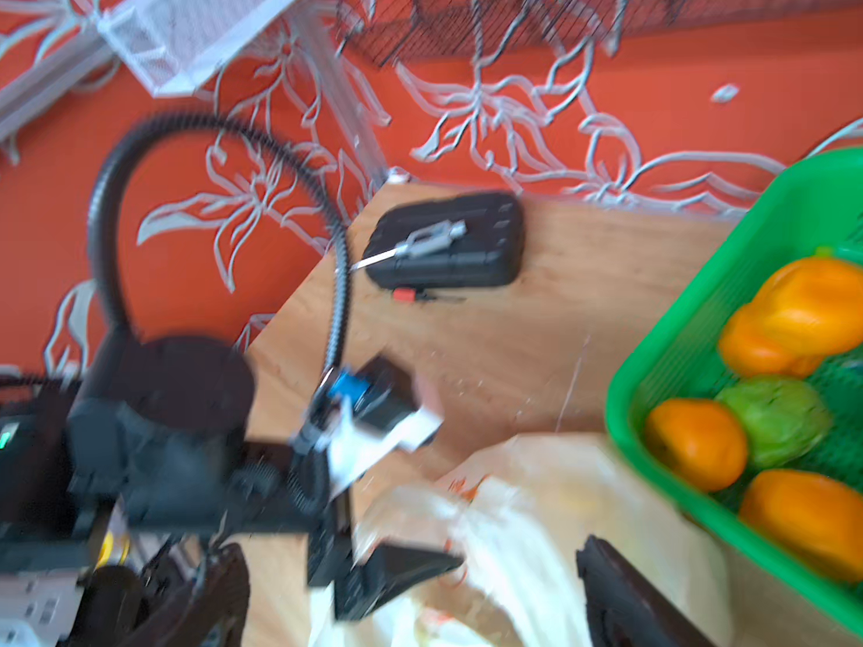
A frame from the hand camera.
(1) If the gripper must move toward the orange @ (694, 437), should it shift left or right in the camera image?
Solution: right
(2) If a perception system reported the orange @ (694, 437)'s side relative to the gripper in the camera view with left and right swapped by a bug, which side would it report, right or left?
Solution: left
